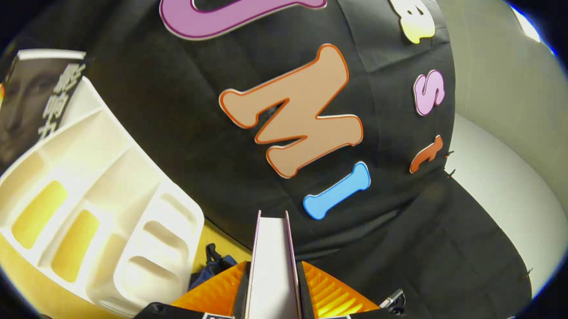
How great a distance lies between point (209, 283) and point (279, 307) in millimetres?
43

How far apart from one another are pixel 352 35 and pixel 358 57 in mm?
65

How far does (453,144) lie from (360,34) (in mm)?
915

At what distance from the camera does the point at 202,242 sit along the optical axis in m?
0.57

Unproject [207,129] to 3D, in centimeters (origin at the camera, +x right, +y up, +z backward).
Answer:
(-17.9, 8.2, -46.0)

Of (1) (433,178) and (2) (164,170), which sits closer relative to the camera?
(2) (164,170)

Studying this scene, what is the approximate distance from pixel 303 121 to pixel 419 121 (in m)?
0.47

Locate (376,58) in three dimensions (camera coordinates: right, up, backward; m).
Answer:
(0.236, 0.298, -0.436)

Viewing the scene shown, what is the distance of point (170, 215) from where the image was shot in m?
0.28

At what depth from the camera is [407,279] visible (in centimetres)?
62.2

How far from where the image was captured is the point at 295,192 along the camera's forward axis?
65.8cm

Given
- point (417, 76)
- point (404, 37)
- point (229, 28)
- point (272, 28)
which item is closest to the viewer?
point (229, 28)

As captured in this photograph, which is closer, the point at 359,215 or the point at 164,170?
the point at 164,170

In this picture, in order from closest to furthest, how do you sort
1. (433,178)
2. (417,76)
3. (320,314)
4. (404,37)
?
(320,314) → (404,37) → (417,76) → (433,178)

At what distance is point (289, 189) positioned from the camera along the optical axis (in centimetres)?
64.3

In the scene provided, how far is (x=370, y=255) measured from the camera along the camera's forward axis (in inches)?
29.75

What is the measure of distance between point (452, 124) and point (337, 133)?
711mm

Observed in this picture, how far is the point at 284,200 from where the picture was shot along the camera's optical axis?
2.179 ft

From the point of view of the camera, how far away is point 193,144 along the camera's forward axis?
47.7 centimetres

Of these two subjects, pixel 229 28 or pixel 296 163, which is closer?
pixel 229 28

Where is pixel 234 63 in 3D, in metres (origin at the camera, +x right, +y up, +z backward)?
(-0.099, 0.224, -0.373)

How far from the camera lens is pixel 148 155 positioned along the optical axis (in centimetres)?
46.8

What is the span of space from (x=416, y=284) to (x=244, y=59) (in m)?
1.12
